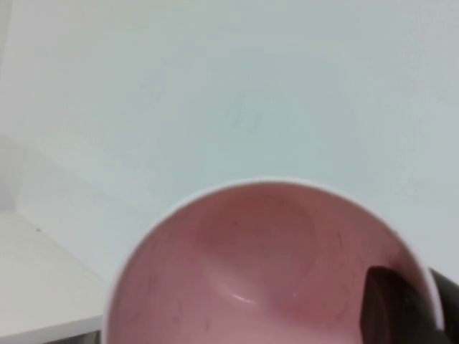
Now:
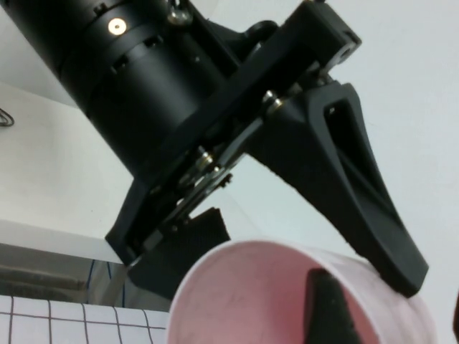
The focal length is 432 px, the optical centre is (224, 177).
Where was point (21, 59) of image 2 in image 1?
out of view
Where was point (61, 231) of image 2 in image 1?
out of view
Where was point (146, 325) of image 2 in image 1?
out of view
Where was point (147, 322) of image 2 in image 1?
out of view
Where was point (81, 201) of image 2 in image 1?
out of view
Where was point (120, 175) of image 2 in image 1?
out of view
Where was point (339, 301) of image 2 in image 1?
on the gripper
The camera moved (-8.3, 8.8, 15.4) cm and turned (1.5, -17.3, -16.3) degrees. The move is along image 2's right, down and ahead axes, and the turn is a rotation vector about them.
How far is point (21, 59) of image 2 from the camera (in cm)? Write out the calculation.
In image 1: out of view, so can't triangulate
Depth: about 93.2 cm
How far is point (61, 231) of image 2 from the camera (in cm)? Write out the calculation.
In image 1: out of view, so can't triangulate
Depth: about 59.3 cm
